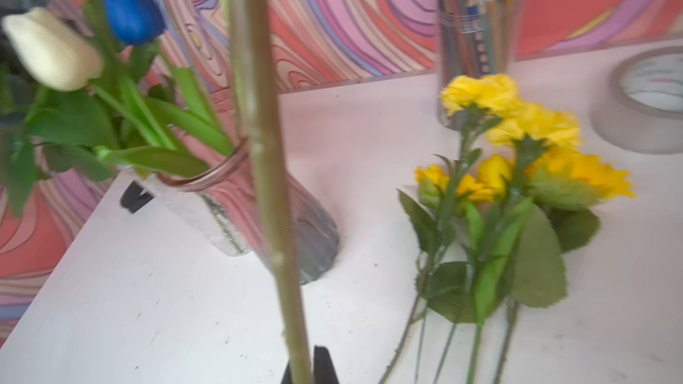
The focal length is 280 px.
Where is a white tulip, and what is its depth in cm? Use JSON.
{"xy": [62, 61], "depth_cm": 17.8}
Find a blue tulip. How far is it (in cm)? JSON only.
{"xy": [134, 14], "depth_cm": 20.5}
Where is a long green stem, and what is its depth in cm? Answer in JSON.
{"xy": [479, 326], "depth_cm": 26.2}
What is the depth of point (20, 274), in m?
0.583
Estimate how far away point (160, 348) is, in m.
0.397
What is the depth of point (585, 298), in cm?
25.5
